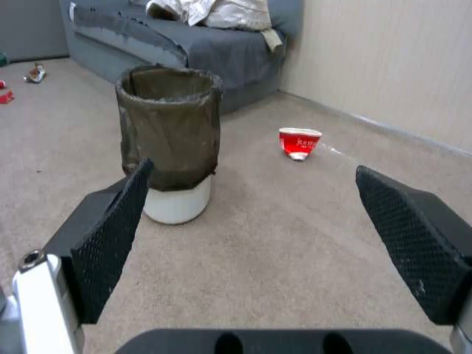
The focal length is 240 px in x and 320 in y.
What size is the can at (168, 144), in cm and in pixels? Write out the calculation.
Physical span ≈ 23.6 cm
Edges: (120, 143), (219, 146)
Span in the image = √((219 − 120)² + (146 − 143)²) = 99 px
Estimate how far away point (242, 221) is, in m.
0.659
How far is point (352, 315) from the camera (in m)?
0.477
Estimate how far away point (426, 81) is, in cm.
113.5
